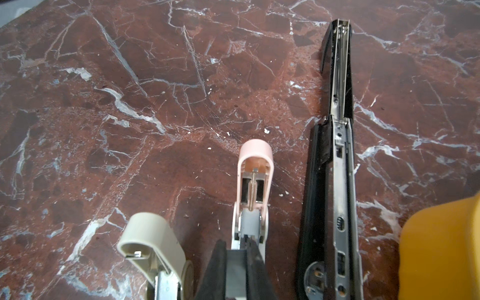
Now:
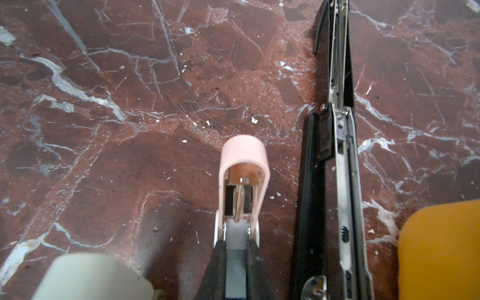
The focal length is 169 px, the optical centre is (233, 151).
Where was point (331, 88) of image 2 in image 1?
[334, 102]
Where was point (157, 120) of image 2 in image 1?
[189, 132]
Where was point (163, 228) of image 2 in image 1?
[192, 215]
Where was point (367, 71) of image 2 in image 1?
[371, 85]
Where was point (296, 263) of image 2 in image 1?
[300, 250]
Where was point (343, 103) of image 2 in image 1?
[344, 115]
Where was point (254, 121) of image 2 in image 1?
[266, 131]
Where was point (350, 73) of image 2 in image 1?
[351, 88]
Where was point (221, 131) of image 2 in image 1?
[239, 140]
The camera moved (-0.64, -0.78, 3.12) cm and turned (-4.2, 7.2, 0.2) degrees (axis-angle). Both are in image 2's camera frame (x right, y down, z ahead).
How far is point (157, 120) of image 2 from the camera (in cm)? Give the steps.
In image 1: (189, 132)
Lens distortion: small
Without the rotation = (189, 132) rotated by (4.2, -7.2, -0.2) degrees = (165, 118)
Disparity in x = 165 - 157 = 8 px, too small to triangulate
Estimated depth ≈ 15.0 cm
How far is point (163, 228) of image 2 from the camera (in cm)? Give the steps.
In image 1: (192, 215)
Lens distortion: small, but non-square pixels can throw off triangulation
Estimated depth ≈ 12.4 cm
